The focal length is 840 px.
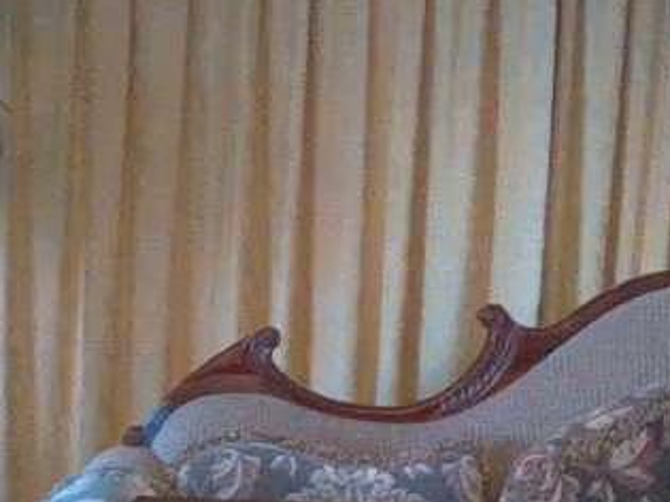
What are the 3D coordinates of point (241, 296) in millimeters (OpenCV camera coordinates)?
(-290, 143, 2586)

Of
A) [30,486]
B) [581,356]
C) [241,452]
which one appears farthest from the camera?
[30,486]

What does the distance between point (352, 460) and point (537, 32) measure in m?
1.47

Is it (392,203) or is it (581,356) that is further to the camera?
(392,203)

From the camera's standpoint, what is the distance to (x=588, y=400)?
2.00 meters

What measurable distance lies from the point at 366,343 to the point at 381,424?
59.9cm

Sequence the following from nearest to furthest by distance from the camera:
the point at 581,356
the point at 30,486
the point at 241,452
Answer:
1. the point at 241,452
2. the point at 581,356
3. the point at 30,486

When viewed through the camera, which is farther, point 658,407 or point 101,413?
point 101,413

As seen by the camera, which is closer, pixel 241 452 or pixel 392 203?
pixel 241 452

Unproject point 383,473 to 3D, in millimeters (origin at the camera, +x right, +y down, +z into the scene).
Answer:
(109, 494, 1829)

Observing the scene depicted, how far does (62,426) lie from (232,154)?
1009 millimetres

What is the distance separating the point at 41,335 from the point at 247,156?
849 millimetres

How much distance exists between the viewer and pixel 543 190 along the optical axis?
2.59 meters

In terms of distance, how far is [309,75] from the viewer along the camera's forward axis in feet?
8.55

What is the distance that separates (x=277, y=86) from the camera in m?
2.60

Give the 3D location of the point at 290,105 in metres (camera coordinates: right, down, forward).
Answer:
(-0.138, -0.435, 2.601)

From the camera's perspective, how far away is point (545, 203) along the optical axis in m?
2.60

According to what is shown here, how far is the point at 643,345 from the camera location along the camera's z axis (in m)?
2.05

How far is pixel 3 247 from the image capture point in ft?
8.38

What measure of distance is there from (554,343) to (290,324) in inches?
33.20

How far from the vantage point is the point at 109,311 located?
8.463 feet

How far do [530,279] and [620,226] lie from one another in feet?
1.19

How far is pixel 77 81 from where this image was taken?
2.57m
